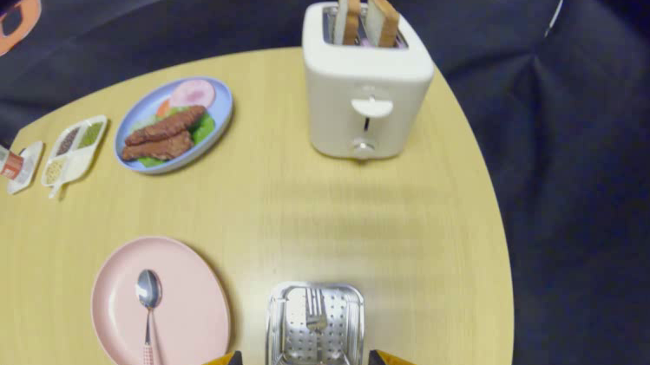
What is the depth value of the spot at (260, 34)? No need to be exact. 54 cm or so.
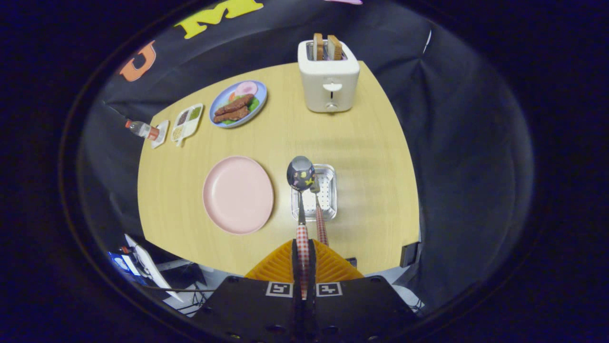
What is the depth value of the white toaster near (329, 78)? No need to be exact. 24 cm or so.
